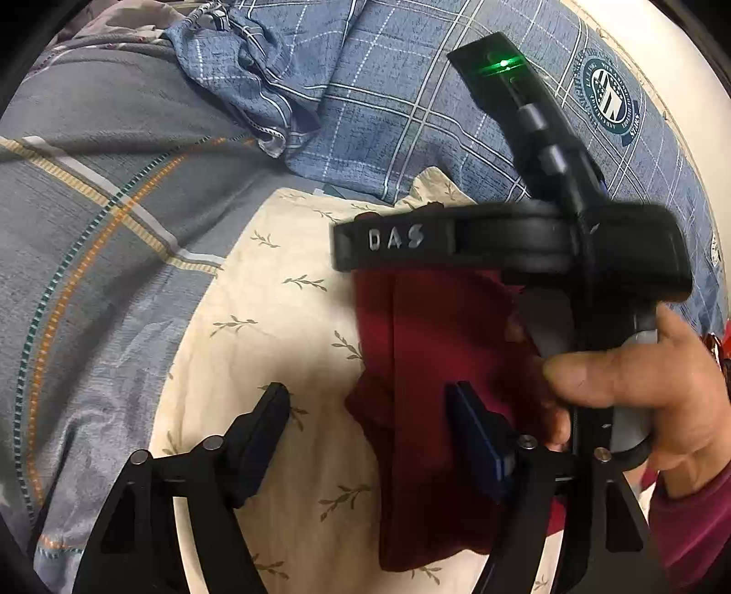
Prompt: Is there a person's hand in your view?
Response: Yes, a hand is visible on the right side, holding a black device.

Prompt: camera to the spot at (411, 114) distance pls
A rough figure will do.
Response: 10 inches.

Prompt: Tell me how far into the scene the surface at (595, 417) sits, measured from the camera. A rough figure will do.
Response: 3 inches.

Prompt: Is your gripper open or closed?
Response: Your gripper is open, with a clear gap between its two black fingers.

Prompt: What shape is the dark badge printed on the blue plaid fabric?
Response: The badge is round.

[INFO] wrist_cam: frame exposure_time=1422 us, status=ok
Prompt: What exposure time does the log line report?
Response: The log line reports an exposure time of 1422 us.

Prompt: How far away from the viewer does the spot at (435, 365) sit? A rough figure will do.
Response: 5 inches.

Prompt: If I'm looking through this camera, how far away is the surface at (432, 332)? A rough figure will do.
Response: 6 inches.

